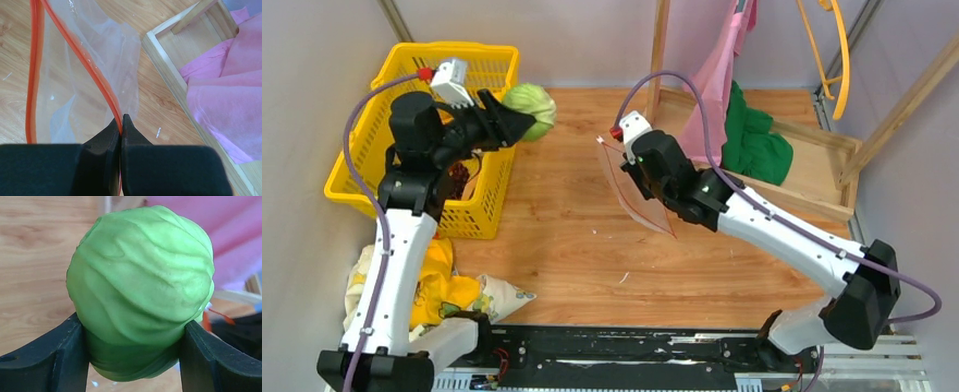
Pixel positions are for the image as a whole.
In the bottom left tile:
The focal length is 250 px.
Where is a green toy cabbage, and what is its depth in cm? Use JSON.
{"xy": [141, 286], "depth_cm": 10.2}
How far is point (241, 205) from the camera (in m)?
0.474
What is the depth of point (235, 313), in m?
0.785
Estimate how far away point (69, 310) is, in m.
0.502
